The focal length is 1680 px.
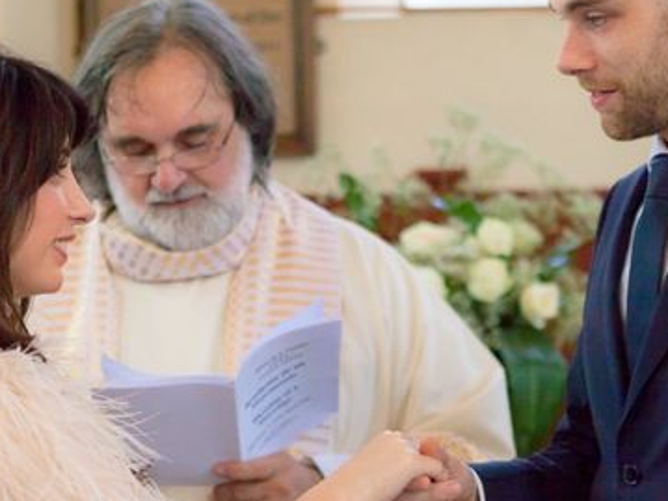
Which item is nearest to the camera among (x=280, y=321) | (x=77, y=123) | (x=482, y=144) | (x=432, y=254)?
(x=77, y=123)

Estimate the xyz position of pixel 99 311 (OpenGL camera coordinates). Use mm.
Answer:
(-423, -111, -3027)

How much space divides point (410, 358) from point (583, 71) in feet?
3.13

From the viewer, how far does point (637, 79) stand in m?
2.22

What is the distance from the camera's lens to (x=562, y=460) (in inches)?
98.9

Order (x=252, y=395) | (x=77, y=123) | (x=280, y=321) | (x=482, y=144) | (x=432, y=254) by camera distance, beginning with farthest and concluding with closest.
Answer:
(x=482, y=144), (x=432, y=254), (x=280, y=321), (x=252, y=395), (x=77, y=123)

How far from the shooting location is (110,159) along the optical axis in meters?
3.02

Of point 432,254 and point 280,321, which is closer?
point 280,321

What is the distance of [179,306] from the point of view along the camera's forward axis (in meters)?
3.08

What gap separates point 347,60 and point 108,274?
6.38 ft

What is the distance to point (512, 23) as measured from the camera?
15.8 feet

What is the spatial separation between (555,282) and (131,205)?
3.55 ft

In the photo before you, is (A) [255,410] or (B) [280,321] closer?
(A) [255,410]

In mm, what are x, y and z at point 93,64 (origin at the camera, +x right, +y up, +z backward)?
(-435, 337, -3048)

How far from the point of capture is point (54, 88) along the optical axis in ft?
6.47

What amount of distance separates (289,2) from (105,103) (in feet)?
6.21

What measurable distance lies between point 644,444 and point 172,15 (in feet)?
4.41

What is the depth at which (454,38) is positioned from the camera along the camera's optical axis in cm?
484

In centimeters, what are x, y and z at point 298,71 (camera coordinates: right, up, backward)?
(-10, 51, -482)

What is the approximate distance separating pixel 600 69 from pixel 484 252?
55.3 inches

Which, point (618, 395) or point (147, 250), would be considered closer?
point (618, 395)

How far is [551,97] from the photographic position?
4787mm

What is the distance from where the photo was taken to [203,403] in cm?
242
